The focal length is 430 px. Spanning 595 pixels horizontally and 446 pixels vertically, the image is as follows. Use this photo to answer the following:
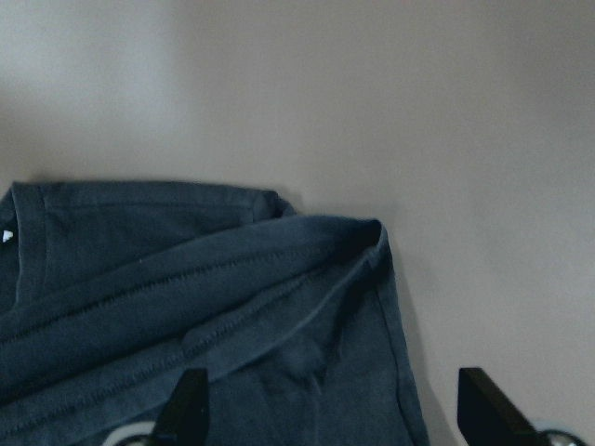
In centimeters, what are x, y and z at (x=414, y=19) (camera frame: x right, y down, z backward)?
(7.3, -12.9, -27.2)

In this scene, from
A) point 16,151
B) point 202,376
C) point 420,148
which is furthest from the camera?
point 16,151

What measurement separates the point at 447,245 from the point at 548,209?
0.196 feet

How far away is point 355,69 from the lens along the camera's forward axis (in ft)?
0.878

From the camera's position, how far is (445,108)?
0.830ft

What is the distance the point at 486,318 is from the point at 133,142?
0.230 meters

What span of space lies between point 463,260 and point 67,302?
0.715ft

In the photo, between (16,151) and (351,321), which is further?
(16,151)

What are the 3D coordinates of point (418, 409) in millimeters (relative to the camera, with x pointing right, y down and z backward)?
(60, 94, -216)

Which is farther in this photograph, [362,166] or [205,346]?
[362,166]

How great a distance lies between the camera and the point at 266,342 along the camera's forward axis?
22.8 cm

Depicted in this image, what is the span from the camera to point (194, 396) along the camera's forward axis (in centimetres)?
12.5

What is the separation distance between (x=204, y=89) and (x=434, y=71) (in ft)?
0.472

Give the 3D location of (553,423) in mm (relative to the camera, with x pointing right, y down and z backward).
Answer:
(123, 97, -206)

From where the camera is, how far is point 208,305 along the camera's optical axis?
0.779ft

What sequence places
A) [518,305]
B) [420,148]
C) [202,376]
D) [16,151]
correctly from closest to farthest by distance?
[202,376] → [518,305] → [420,148] → [16,151]

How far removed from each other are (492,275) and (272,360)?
125 mm

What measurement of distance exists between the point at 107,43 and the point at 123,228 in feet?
0.460

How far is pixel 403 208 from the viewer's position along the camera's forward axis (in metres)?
0.244

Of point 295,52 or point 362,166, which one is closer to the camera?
point 362,166

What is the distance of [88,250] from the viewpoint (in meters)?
0.246

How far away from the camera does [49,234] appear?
0.813 ft

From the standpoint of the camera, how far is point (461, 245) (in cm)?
23.5
